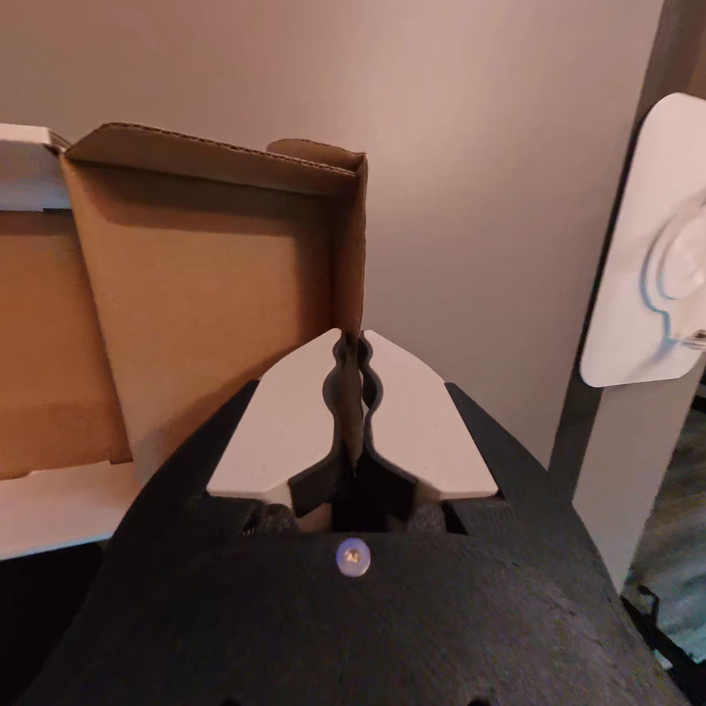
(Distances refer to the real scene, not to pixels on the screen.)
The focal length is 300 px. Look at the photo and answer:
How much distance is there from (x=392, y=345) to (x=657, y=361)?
33.5 cm

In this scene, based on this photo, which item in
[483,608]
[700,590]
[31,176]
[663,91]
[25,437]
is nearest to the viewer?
[483,608]

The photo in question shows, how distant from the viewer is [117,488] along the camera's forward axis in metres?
0.153

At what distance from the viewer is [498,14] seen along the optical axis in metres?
0.169

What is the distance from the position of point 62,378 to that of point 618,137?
388 millimetres

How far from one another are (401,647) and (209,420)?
0.211ft

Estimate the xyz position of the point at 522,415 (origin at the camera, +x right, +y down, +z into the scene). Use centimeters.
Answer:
(15.1, 5.6, 26.5)

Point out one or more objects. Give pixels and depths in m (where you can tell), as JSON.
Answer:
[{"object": "lid", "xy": [199, 305], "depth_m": 0.124}, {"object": "clear blister", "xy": [649, 267]}]

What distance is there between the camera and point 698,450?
1796 millimetres

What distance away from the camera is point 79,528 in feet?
0.429

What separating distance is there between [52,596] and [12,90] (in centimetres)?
25.6

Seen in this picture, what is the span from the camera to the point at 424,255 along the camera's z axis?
19.7 centimetres

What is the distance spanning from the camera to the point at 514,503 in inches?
2.44

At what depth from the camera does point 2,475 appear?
161mm

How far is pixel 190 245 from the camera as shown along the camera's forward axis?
0.384 ft

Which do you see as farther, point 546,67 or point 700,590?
point 700,590

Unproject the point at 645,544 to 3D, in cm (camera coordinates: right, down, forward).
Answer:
(190.9, 125.2, 193.3)
